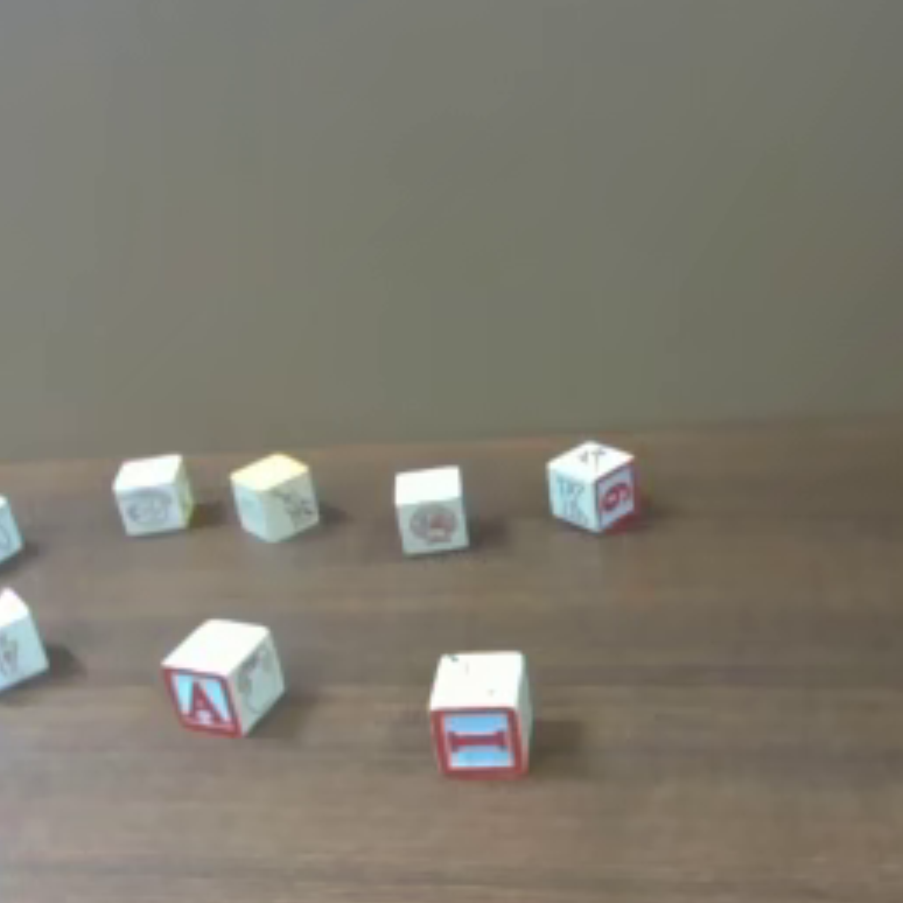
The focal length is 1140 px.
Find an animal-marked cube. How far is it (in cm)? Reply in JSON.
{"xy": [218, 670], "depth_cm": 40.7}
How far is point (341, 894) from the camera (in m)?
0.342
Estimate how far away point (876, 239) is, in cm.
56.4
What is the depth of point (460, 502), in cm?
51.3
